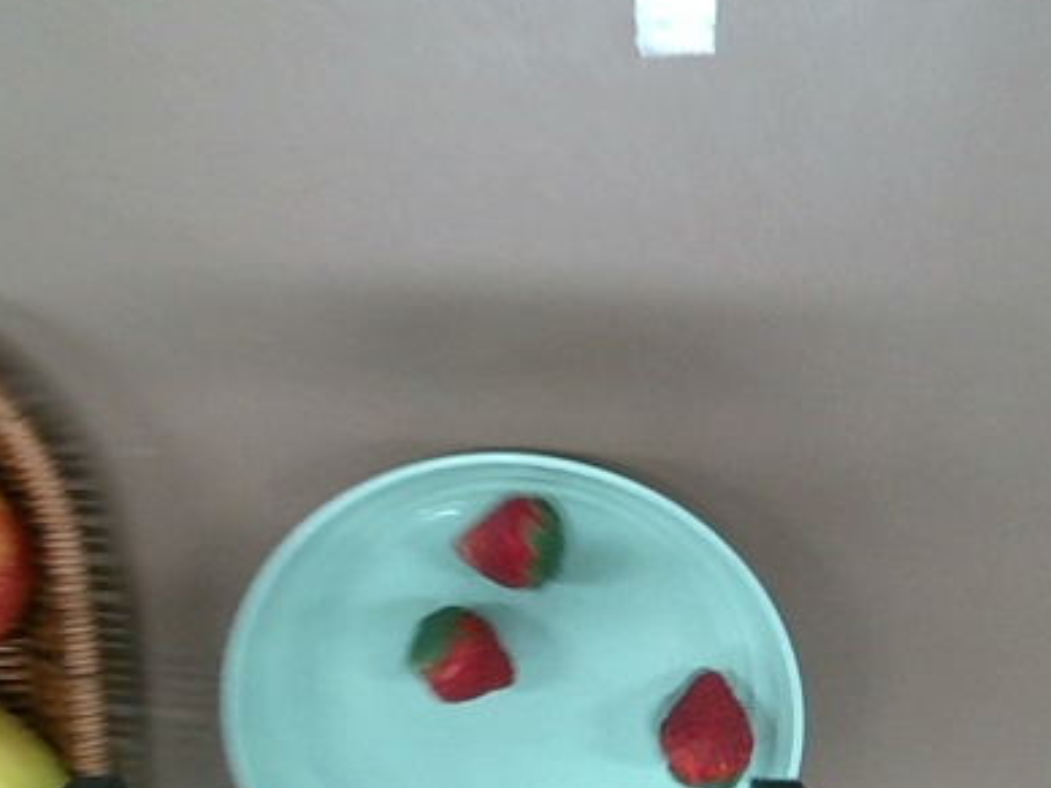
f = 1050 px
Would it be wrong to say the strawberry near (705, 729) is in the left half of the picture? Yes
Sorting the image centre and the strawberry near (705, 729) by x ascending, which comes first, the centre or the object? The centre
